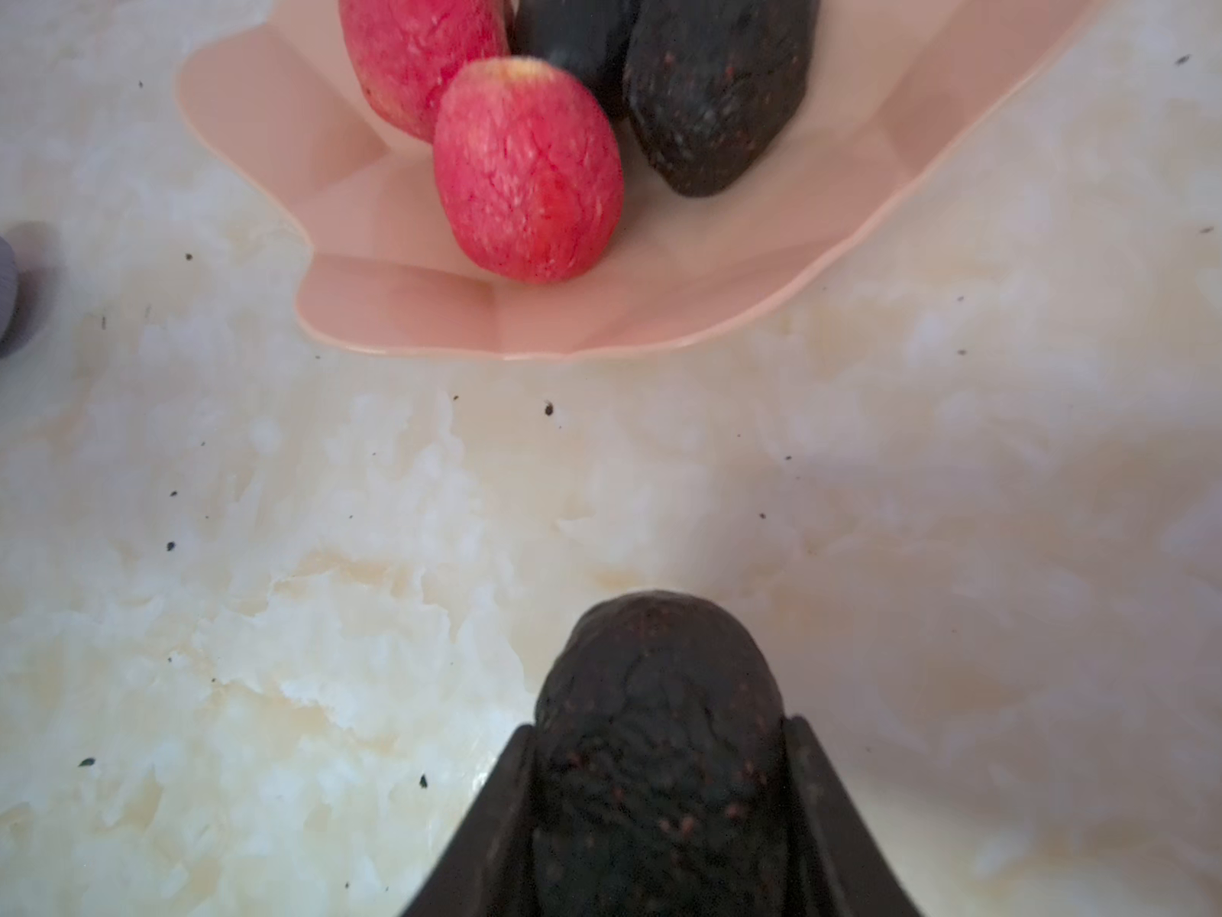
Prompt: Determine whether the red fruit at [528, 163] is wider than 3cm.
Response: yep

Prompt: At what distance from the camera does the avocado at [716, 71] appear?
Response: Around 13.5cm.

